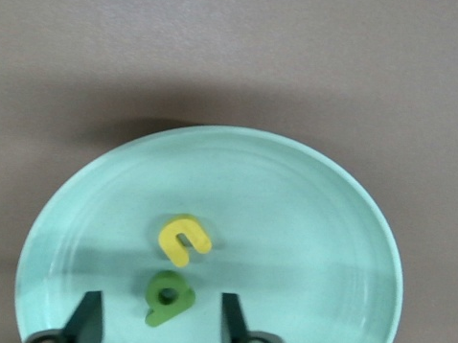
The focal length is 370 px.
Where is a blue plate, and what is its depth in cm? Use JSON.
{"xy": [306, 251], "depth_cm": 20.5}
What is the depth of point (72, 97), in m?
0.184
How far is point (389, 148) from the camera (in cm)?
19.4
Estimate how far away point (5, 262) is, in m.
0.208
